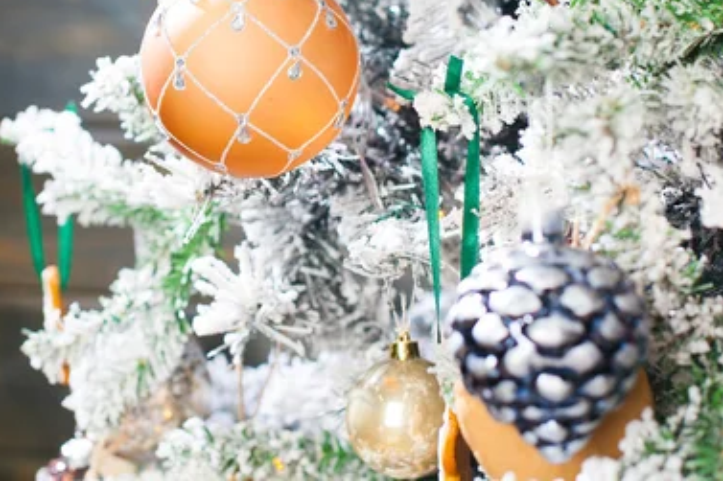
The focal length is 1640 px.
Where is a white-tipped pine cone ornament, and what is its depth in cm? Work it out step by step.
Location: (549, 342)
Edge pixels: (518, 246), (582, 449)
Size in the image = √((582 − 518)² + (449 − 246)²) = 213 px
Physical size ≈ 7.1 cm
Depth = focal length × physical size / size in the image = 1640 × 7.1 / 213 = 54.7 cm
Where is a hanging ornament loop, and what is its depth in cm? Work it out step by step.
Location: (436, 186)
Edge pixels: (440, 340), (449, 58)
Size in the image = √((449 − 440)² + (340 − 58)²) = 282 px
Physical size ≈ 10.5 cm
Depth = focal length × physical size / size in the image = 1640 × 10.5 / 282 = 61.1 cm
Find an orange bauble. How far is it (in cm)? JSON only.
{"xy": [250, 66], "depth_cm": 60.6}
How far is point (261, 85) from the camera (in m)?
0.605
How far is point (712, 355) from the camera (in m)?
0.563
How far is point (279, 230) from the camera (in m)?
0.766
